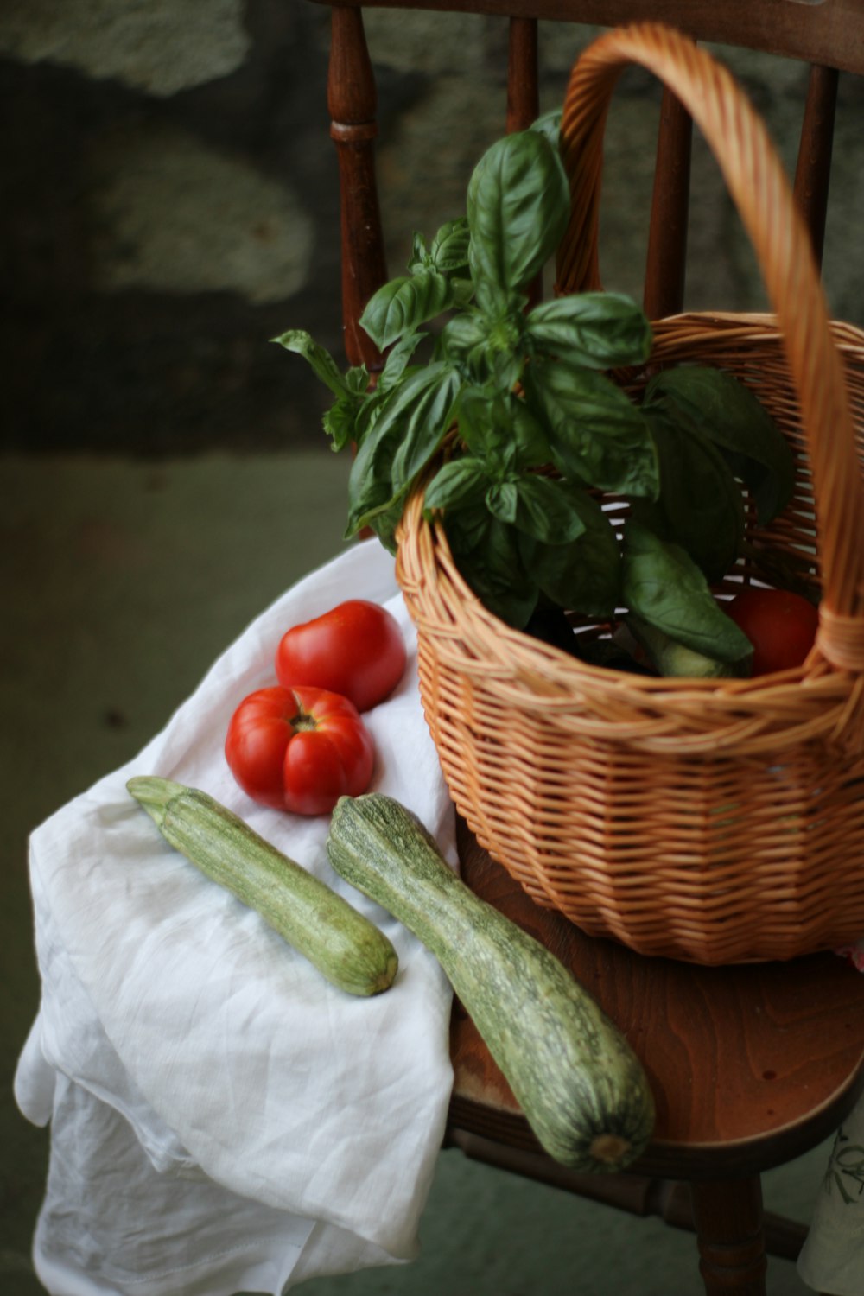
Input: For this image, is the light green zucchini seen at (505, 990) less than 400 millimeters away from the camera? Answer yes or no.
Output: no
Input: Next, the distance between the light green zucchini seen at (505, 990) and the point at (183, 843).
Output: about 218 millimeters
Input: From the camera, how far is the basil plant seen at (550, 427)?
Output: about 908 millimeters
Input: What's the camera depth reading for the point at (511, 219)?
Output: about 904 millimeters
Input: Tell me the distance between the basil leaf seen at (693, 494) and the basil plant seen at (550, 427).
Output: about 101 millimeters
